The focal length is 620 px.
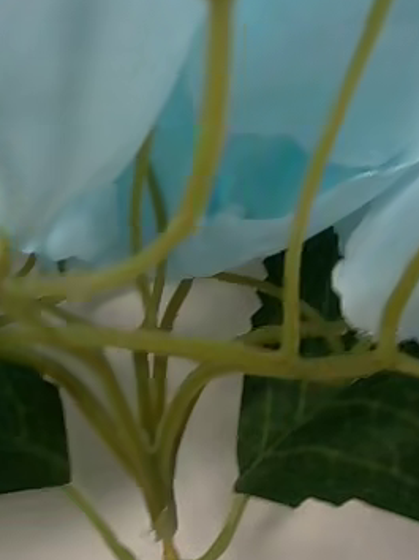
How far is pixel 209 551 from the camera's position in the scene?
0.114 metres

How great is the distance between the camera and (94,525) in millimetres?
116

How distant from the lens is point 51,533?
0.378 feet

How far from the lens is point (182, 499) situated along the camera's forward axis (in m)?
0.117

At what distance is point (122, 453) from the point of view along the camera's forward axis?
0.111 meters

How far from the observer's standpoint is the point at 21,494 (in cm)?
11.5

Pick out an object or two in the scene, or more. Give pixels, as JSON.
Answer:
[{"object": "pale petals", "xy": [76, 13]}]

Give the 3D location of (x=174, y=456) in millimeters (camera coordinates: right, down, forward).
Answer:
(-7, 33, 114)

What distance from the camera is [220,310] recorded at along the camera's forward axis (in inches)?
4.65

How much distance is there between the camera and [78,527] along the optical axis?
116 millimetres

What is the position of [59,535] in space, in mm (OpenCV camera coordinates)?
(-29, 49, 115)
